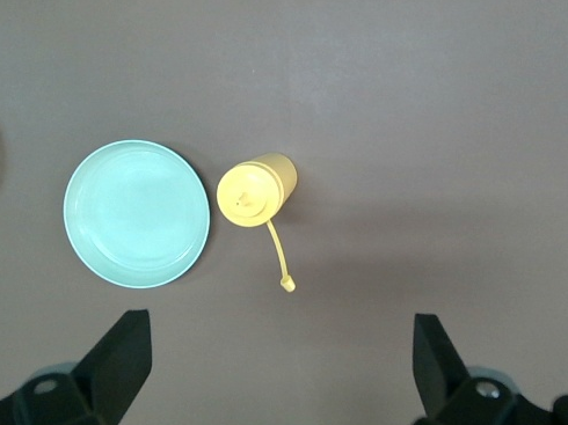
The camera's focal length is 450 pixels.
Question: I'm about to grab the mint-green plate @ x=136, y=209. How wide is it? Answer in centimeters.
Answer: I'd say 19.6 centimeters.

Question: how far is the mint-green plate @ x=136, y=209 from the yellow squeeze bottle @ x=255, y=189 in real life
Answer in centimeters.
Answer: They're about 25.7 centimeters apart.

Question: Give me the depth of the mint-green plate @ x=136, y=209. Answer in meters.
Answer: Maybe 0.605 meters.

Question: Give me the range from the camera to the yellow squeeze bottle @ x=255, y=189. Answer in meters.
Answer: Approximately 0.431 meters.

